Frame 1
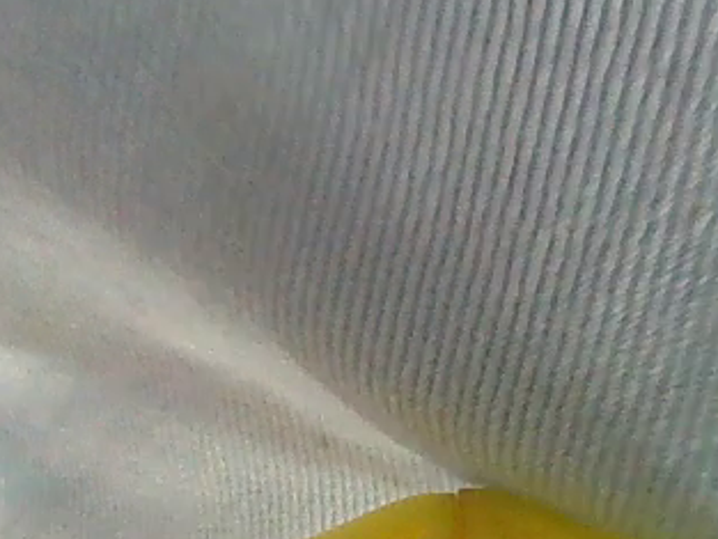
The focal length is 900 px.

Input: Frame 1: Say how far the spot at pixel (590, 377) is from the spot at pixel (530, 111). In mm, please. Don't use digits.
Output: Twenty-seven millimetres
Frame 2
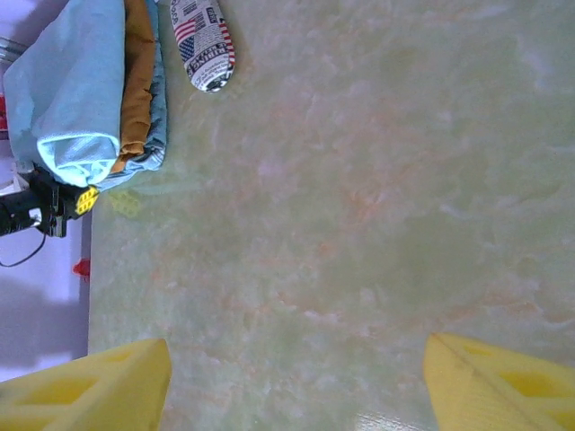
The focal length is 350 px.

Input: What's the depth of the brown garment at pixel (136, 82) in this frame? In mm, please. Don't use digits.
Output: Four hundred fifty-two millimetres
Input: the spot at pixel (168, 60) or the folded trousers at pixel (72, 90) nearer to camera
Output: The folded trousers at pixel (72, 90)
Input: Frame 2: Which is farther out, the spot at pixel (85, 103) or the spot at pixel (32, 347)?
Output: The spot at pixel (32, 347)
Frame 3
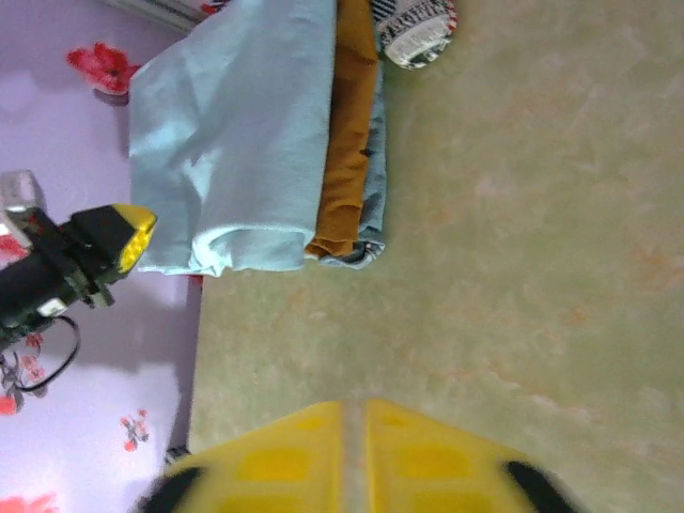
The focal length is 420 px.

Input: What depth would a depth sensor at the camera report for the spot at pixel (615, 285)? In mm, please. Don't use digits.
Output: Two hundred thirty-four millimetres
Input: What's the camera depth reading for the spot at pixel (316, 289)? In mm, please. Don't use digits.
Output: Four hundred thirty-eight millimetres
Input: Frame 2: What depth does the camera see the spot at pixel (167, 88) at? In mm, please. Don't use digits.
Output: Four hundred ninety-five millimetres
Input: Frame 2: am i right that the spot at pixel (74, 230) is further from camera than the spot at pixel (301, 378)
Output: Yes
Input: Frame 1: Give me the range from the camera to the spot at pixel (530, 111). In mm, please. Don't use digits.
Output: Seventy-seven millimetres
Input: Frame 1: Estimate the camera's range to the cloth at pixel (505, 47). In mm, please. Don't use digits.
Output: Seventy-six millimetres
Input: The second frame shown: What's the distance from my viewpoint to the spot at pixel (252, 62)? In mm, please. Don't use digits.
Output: Three hundred seventy-six millimetres
